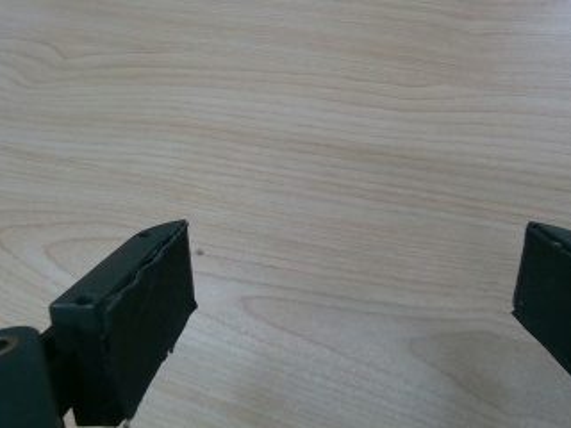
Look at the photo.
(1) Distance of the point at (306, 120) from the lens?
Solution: 0.185 m
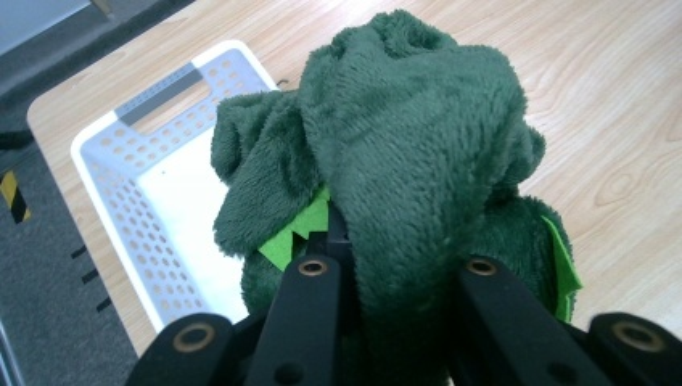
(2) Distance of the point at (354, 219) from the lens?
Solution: 0.072 m
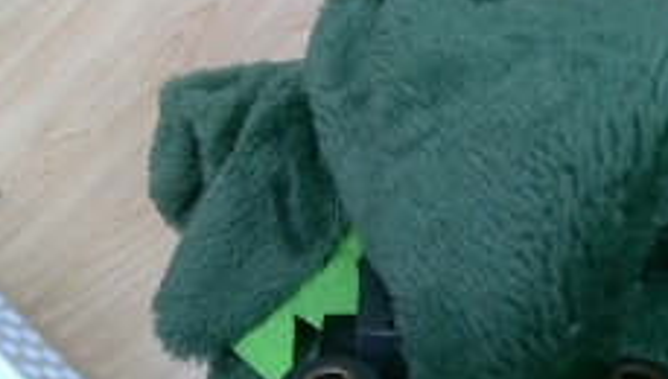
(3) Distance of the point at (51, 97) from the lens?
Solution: 0.359 m
